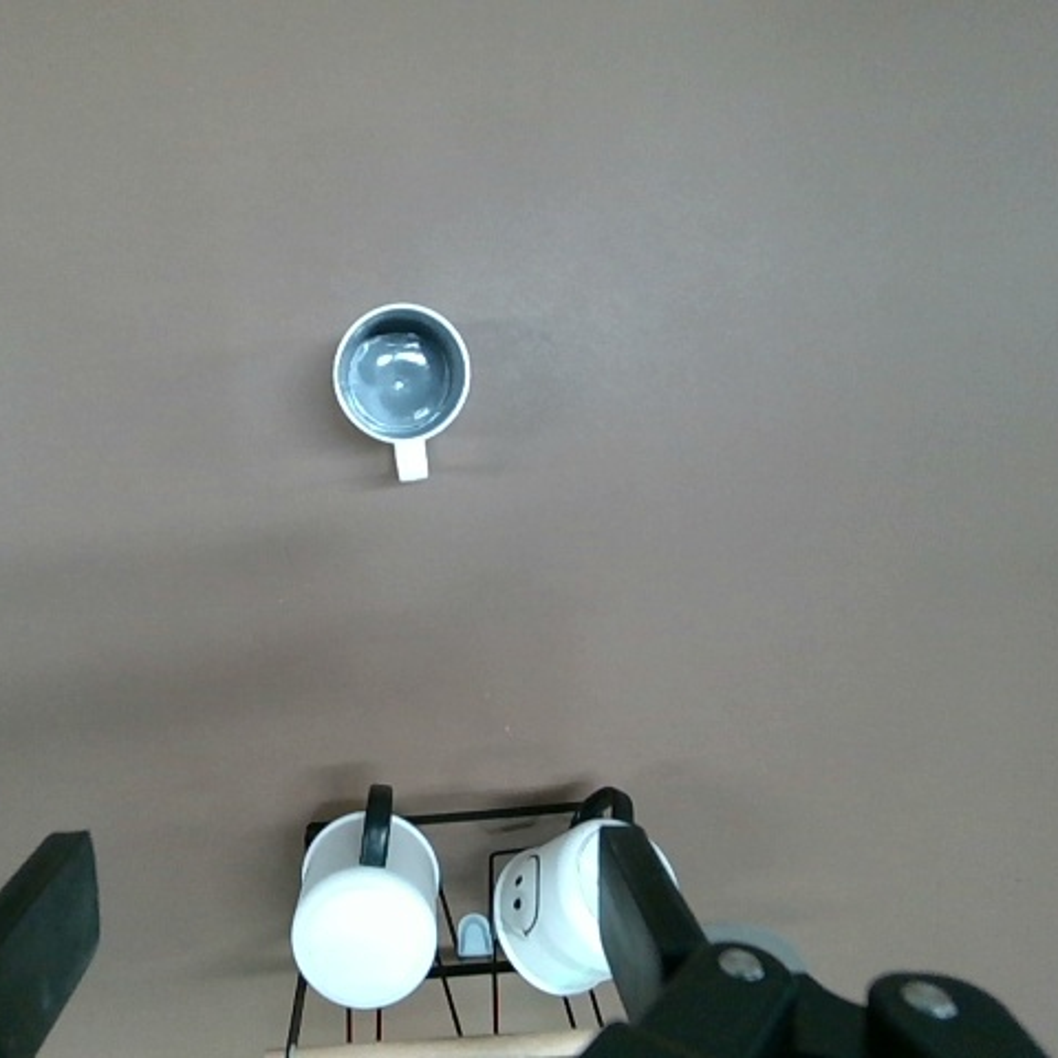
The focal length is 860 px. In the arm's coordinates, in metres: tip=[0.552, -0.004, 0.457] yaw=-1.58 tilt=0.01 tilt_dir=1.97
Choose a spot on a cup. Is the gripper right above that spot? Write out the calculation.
Cup: at (366, 920)
Where the gripper would land: (387, 539)
Gap right in the picture ~ -0.012 m
Gap up in the picture ~ -0.207 m
Picture right, in the arm's axes = (cos(yaw), sin(yaw)) = (cos(-1.58), sin(-1.58)) = (-0.009, -1.000)
Picture up, in the arm's axes = (-sin(yaw), cos(yaw)) = (1.000, -0.009)
Move = gap right * picture right + gap up * picture up = -0.012 * (-0.009, -1.000) + (-0.207) * (1.000, -0.009) = (-0.207, 0.014) m
Target = tip + move = (0.552, -0.004) + (-0.207, 0.014) = (0.345, 0.010) m
Length of the move = sqrt((-0.207)**2 + 0.014**2) = 0.207 m
Lined up (within 0.02 m)? 0.207 >= 0.02, so no
